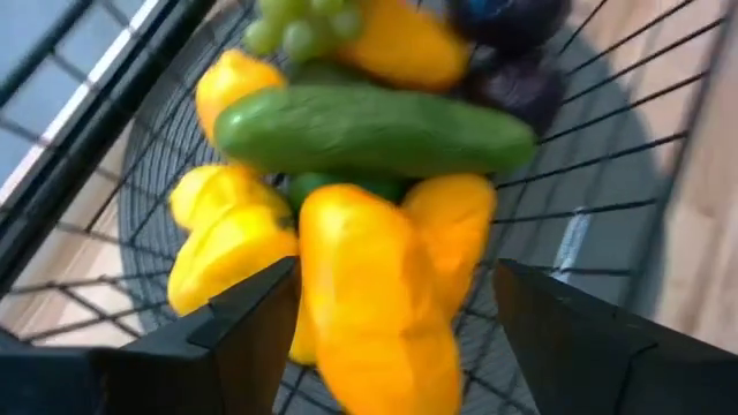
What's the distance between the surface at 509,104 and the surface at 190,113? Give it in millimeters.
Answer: 207 millimeters
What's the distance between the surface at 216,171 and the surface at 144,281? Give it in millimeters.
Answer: 91 millimeters
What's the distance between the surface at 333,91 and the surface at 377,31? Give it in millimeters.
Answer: 63 millimeters
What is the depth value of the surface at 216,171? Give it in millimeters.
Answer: 204 millimeters
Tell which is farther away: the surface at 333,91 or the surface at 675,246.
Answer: the surface at 675,246
